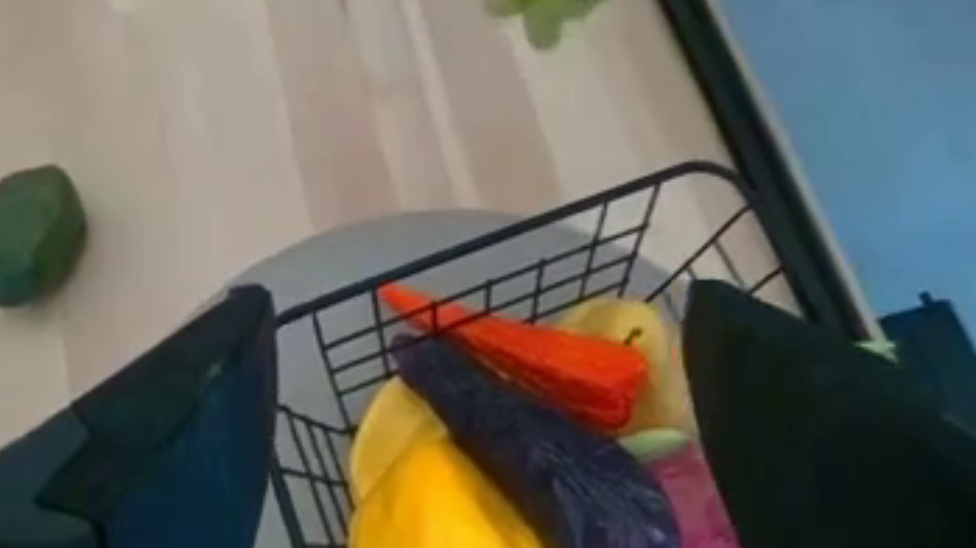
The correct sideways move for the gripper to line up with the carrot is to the right.
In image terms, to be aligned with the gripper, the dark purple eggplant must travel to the left.
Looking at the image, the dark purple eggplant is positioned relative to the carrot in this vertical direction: down.
